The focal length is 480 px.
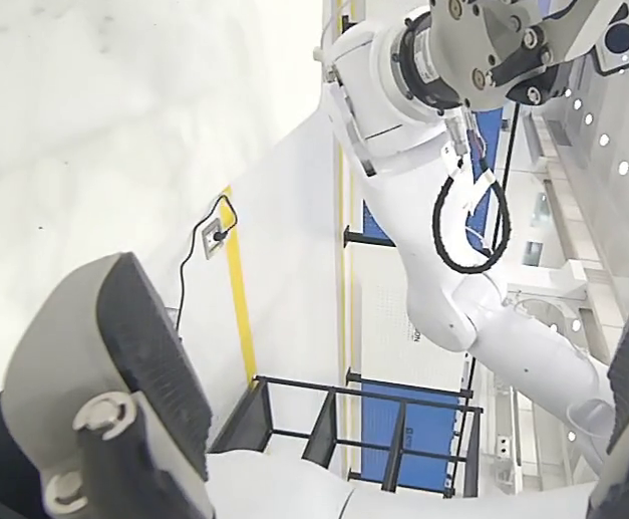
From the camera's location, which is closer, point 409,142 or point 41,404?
point 41,404

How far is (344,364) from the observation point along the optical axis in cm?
450.4

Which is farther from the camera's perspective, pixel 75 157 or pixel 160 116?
pixel 160 116

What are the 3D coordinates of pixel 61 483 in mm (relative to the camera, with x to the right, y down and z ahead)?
(-42, 37, 86)

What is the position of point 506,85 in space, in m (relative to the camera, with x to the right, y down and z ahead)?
(0.106, -0.097, 0.255)

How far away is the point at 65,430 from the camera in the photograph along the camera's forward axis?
93mm

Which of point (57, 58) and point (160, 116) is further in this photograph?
point (160, 116)

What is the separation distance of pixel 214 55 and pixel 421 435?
2739 mm

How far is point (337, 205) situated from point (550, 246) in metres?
4.460

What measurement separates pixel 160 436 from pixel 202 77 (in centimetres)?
37.5

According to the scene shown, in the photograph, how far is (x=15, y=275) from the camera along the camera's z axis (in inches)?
10.93

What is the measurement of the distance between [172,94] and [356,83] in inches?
5.42

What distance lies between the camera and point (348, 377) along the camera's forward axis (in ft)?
14.712

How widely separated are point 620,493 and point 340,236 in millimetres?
3734

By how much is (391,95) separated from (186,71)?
15.7cm

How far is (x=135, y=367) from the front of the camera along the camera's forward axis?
100mm

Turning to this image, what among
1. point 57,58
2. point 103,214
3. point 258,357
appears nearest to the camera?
point 57,58

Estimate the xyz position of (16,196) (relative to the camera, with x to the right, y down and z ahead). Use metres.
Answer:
(-0.149, -0.032, 0.270)

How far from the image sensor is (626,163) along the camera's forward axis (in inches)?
239.61

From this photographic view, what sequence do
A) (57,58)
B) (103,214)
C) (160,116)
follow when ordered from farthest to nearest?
1. (160,116)
2. (103,214)
3. (57,58)

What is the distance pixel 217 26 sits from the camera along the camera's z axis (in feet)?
1.372

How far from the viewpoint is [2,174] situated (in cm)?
25.8

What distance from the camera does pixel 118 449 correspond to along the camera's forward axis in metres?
0.082
